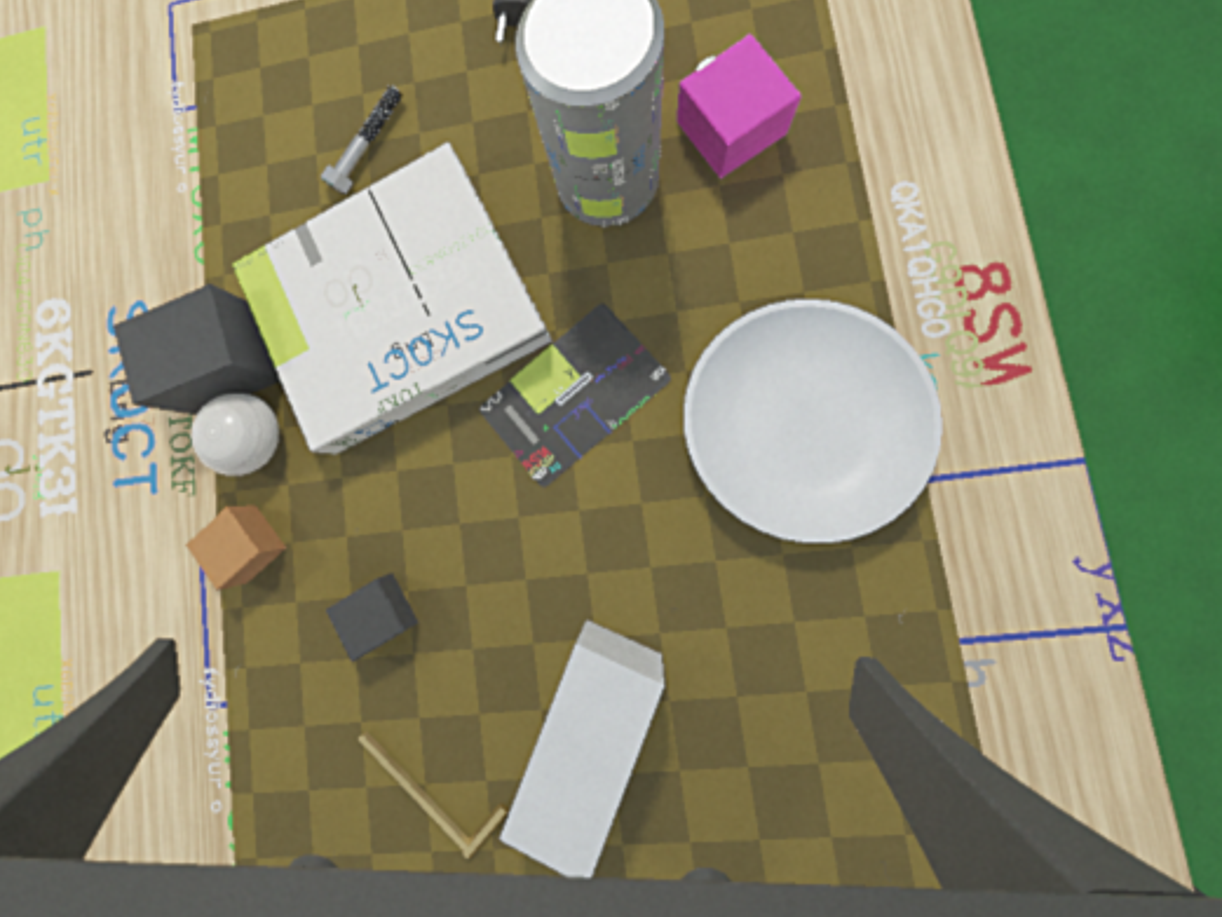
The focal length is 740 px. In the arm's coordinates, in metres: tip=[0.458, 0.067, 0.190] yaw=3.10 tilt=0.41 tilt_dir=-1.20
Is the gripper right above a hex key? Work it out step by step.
Hex key: at (430, 803)
Where the gripper would land: (603, 545)
Error right in the image ≈ -0.083 m
Error up in the image ≈ -0.127 m
Image right, in the arm's axes = (cos(yaw), sin(yaw)) = (cos(3.10), sin(3.10)) = (-0.999, 0.042)
Image up, in the arm's axes = (-sin(yaw), cos(yaw)) = (-0.042, -0.999)
Move = error right * image right + error up * image up = -0.083 * (-0.999, 0.042) + (-0.127) * (-0.042, -0.999) = (0.088, 0.123) m
Target = tip + move = (0.458, 0.067) + (0.088, 0.123) = (0.546, 0.190) m
Length of the move = sqrt(0.088^2 + 0.123^2) = 0.151 m
Lined up (within 0.02 m)? 0.151 >= 0.02, so no
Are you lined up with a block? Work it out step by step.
Block: at (585, 751)
Where the gripper would land: (603, 545)
Error right in the image ≈ -0.004 m
Error up in the image ≈ -0.078 m
Image right, in the arm's axes = (cos(yaw), sin(yaw)) = (cos(3.10), sin(3.10)) = (-0.999, 0.042)
Image up, in the arm's axes = (-sin(yaw), cos(yaw)) = (-0.042, -0.999)
Move = error right * image right + error up * image up = -0.004 * (-0.999, 0.042) + (-0.078) * (-0.042, -0.999) = (0.007, 0.078) m
Target = tip + move = (0.458, 0.067) + (0.007, 0.078) = (0.465, 0.145) m
Length of the move = sqrt(0.007^2 + 0.078^2) = 0.078 m
Lined up (within 0.02 m)? 0.078 >= 0.02, so no
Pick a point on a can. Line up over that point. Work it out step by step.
Can: at (596, 90)
Where the gripper would land: (603, 545)
Error right in the image ≈ 0.003 m
Error up in the image ≈ 0.166 m
Image right, in the arm's axes = (cos(yaw), sin(yaw)) = (cos(3.10), sin(3.10)) = (-0.999, 0.042)
Image up, in the arm's axes = (-sin(yaw), cos(yaw)) = (-0.042, -0.999)
Move = error right * image right + error up * image up = 0.003 * (-0.999, 0.042) + 0.166 * (-0.042, -0.999) = (-0.010, -0.166) m
Target = tip + move = (0.458, 0.067) + (-0.010, -0.166) = (0.448, -0.099) m
Length of the move = sqrt((-0.010)^2 + (-0.166)^2) = 0.166 m
Lined up to begin with (within 0.02 m)? 0.166 >= 0.02, so no
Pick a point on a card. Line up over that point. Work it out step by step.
Card: at (573, 395)
Where the gripper would land: (603, 545)
Error right in the image ≈ -0.016 m
Error up in the image ≈ 0.074 m
Image right, in the arm's axes = (cos(yaw), sin(yaw)) = (cos(3.10), sin(3.10)) = (-0.999, 0.042)
Image up, in the arm's axes = (-sin(yaw), cos(yaw)) = (-0.042, -0.999)
Move = error right * image right + error up * image up = -0.016 * (-0.999, 0.042) + 0.074 * (-0.042, -0.999) = (0.013, -0.075) m
Target = tip + move = (0.458, 0.067) + (0.013, -0.075) = (0.471, -0.008) m
Length of the move = sqrt(0.013^2 + (-0.075)^2) = 0.076 m
Lined up to begin with (within 0.02 m)? 0.076 >= 0.02, so no
